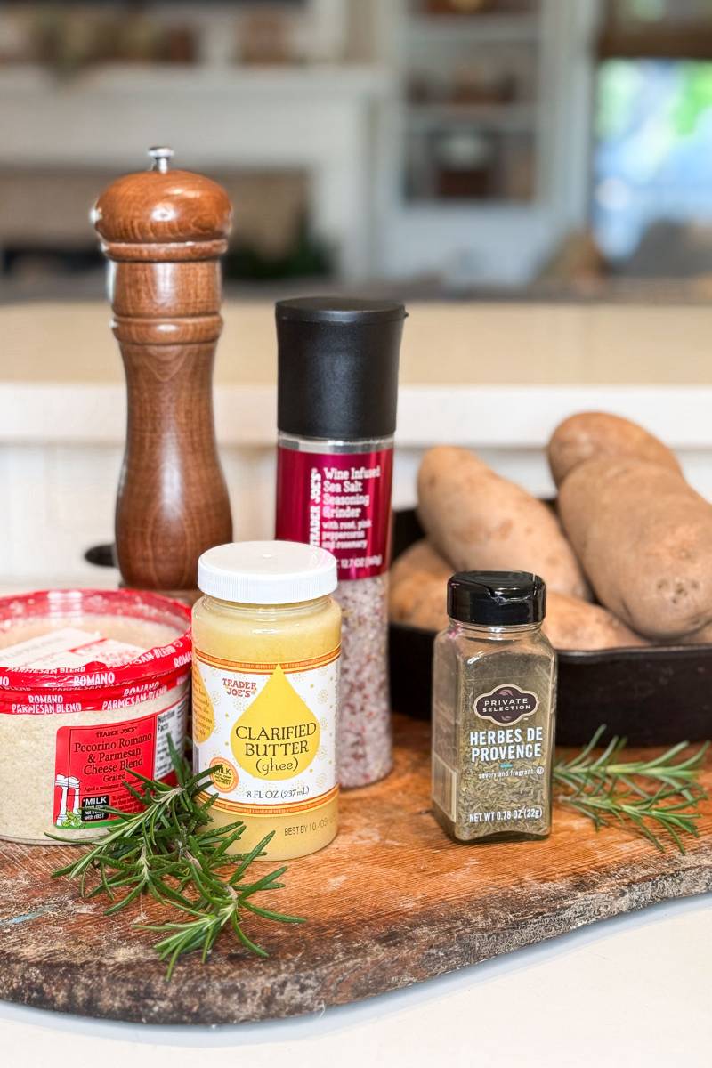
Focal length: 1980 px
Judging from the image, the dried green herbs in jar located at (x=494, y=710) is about 10.7cm long.
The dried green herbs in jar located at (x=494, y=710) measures 4.8cm across.
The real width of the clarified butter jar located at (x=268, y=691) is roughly 5.6cm.
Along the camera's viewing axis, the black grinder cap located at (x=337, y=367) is 81.6cm out.
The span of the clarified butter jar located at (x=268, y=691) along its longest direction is 12.3cm.
